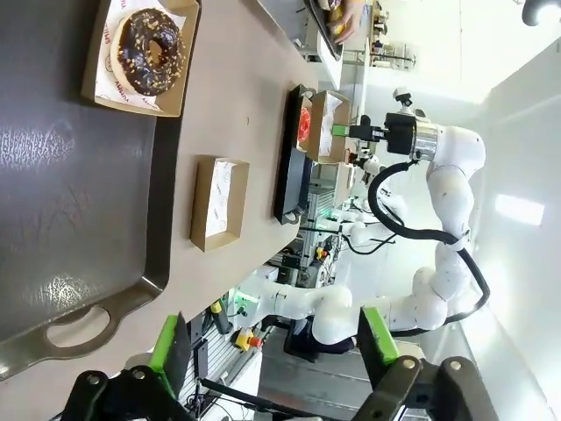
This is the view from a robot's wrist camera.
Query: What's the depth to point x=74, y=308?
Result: 0.27 m
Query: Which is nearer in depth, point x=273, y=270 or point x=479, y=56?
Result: Point x=273, y=270
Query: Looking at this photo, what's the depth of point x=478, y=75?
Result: 3.66 m
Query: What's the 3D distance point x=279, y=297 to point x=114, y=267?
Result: 0.80 m
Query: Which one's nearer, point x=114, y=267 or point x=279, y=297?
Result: Point x=114, y=267
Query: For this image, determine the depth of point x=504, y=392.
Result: 1.89 m
